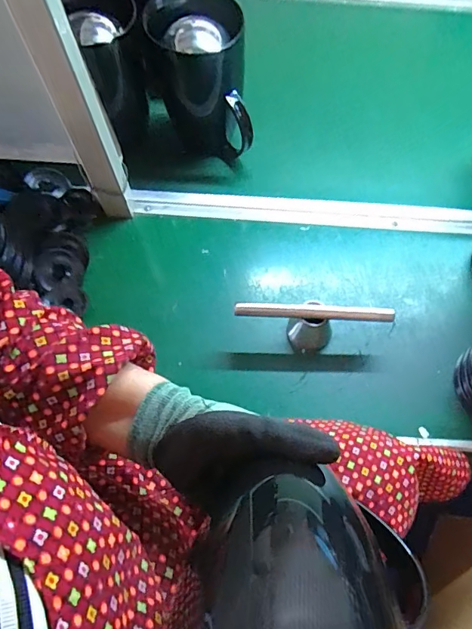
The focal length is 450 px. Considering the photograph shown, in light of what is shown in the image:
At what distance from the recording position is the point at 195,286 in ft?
2.21

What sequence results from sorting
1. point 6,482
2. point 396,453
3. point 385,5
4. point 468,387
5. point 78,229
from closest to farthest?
point 6,482, point 396,453, point 468,387, point 78,229, point 385,5

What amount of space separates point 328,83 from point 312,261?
0.65m

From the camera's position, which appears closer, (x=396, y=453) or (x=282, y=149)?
(x=396, y=453)

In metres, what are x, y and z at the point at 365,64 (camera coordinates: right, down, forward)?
(0.309, -0.552, 1.087)

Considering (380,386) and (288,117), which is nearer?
(380,386)

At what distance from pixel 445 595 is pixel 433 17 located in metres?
1.09

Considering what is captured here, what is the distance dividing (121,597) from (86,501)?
6.1cm

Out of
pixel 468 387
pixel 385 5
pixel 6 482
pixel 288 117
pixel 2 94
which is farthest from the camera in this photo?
pixel 288 117

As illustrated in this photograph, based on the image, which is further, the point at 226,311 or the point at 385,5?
the point at 385,5

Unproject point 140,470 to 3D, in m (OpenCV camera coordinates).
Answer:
(-0.085, 0.150, 0.411)

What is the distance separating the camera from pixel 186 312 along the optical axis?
0.65 metres

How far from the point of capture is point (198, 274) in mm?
680

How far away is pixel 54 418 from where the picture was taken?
34.3cm

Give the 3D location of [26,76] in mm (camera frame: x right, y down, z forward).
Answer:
(-236, -265, 589)

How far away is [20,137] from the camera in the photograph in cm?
67.8

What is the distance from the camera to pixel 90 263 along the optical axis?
68.0 centimetres

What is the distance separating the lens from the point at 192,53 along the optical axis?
2.184 ft

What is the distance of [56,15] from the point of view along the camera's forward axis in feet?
1.69

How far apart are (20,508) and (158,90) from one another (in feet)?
2.19

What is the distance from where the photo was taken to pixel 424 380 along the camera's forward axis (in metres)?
0.59

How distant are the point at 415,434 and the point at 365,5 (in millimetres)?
894

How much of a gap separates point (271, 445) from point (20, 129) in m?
0.58
